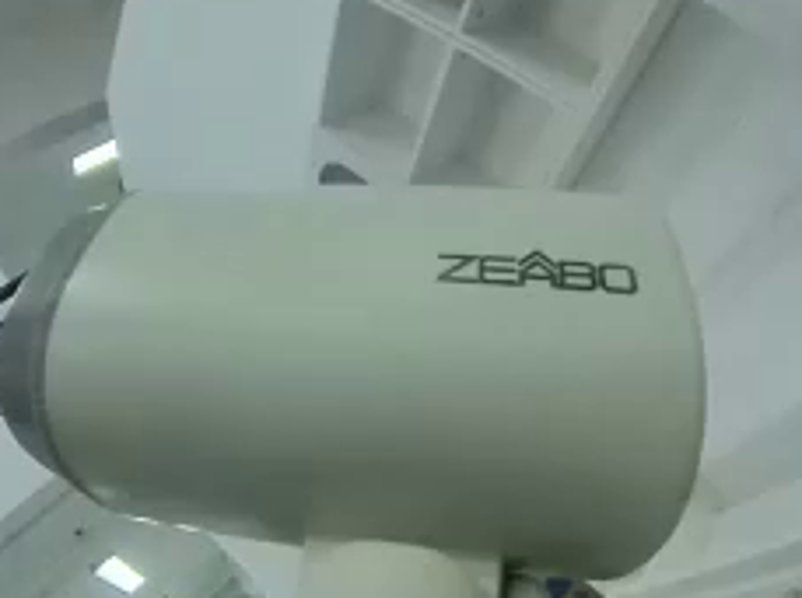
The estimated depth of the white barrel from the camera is 81 mm.
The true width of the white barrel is 64 mm.
